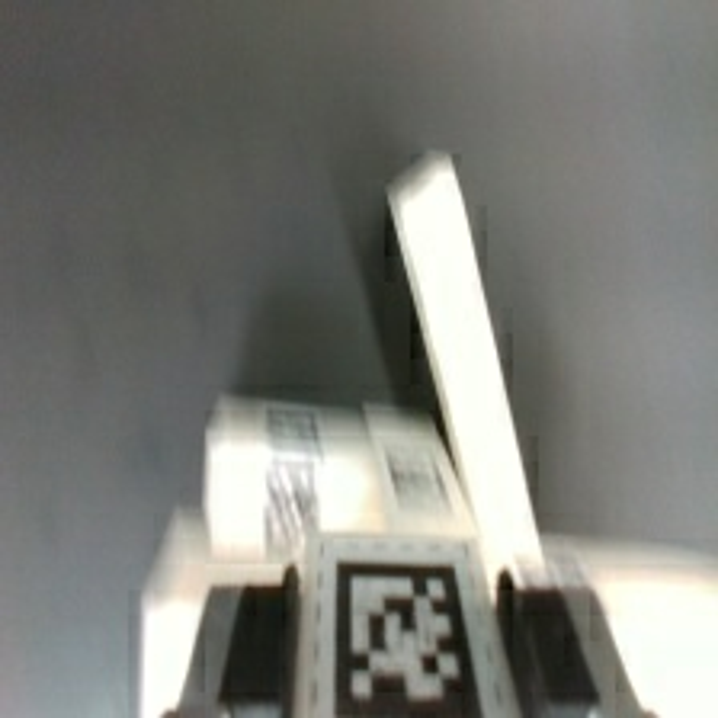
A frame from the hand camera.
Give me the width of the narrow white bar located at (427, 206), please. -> 2 cm
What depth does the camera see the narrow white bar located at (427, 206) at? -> 17 cm
